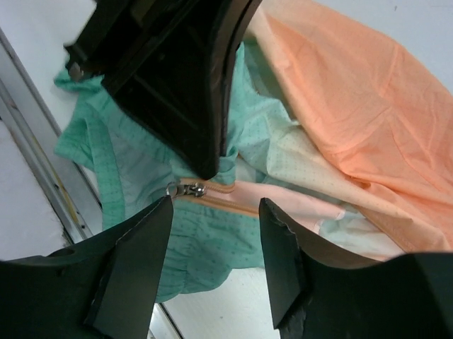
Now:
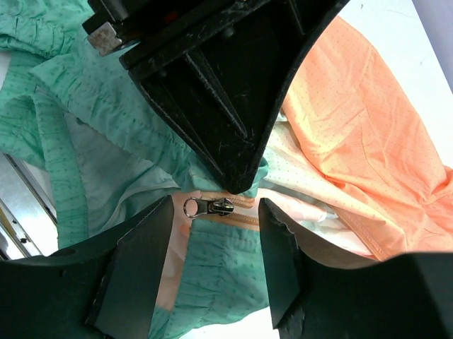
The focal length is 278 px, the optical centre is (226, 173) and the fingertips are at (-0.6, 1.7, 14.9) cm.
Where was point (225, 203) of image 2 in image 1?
[198, 186]
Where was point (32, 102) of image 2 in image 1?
[85, 122]
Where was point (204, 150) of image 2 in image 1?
[174, 144]
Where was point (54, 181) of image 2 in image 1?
[99, 179]
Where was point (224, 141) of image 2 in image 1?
[185, 136]
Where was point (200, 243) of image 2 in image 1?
[179, 218]
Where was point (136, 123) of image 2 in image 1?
[143, 131]
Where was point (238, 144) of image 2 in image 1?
[196, 138]
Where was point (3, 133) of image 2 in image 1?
[68, 145]
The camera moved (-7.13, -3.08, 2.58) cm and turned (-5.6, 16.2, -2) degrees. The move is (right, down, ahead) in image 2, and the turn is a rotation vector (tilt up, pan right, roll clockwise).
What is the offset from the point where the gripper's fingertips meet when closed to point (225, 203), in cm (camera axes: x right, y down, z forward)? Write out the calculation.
Same point in image 1: (198, 186)
Lens distortion: small
Without the rotation = (198, 186) rotated by (5.6, -16.2, 2) degrees = (114, 156)
Shift in x = 114 - 225 = -111 px
Pixels from centre = 114 - 226 = -112 px
Depth = (focal length * move right - pixels from centre * move ahead) / shift = (278 * (-7.13) - (-112) * 2.58) / (-111) = (-1982.14 - (-288.96)) / (-111) = -1693.18 / (-111) = 15.3 cm
Right of the camera = (x - centre x) * depth / focal length = (225 - 226) * 15.3 / 278 = -0.1 cm
Down from the camera = (y - centre y) * depth / focal length = (203 - 173) * 15.3 / 278 = 1.7 cm
From the fingertips = (right, down, depth) - fingertips = (-0.1, 1.7, 15.3) - (-0.6, 1.7, 14.9) = (0.5, 0.0, 0.4) cm
Is that point where the fingertips would close? yes
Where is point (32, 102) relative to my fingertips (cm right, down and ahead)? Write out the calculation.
Same point in image 1: (85, 122)
Lens distortion: small
Without the rotation = (85, 122) rotated by (5.6, -16.2, 2) degrees = (-37, 70)
Shift in x = -37 - 32 = -69 px
Pixels from centre = -37 - 226 = -263 px
Depth = (focal length * move right - pixels from centre * move ahead) / shift = (278 * (-7.13) - (-263) * 2.58) / (-69) = (-1982.14 - (-678.54)) / (-69) = -1303.6 / (-69) = 18.9 cm
Right of the camera ≈ -13.4 cm
Down from the camera ≈ -4.9 cm
From the fingertips = (right, down, depth) - fingertips = (-13.4, -4.9, 18.9) - (-0.6, 1.7, 14.9) = (-12.8, -6.6, 4.0) cm
Is that point where the fingertips would close? no
